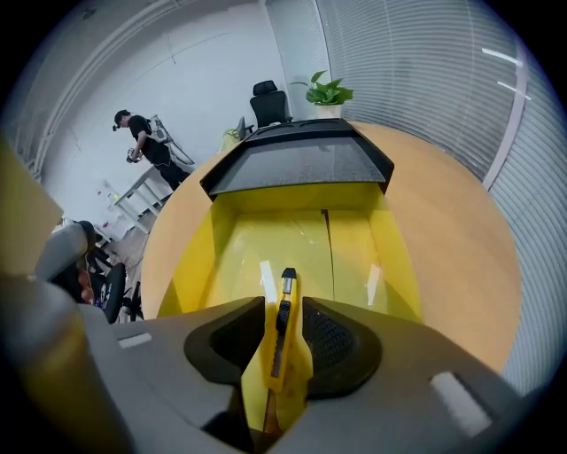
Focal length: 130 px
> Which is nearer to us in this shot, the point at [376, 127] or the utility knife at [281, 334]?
the utility knife at [281, 334]
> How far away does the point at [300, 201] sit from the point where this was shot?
157 mm
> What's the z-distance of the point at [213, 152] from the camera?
1885 mm
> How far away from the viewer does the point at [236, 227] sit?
182 mm
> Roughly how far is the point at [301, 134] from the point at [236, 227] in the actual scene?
183 mm
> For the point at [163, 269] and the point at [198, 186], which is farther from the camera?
the point at [198, 186]
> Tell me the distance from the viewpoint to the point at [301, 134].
195 mm
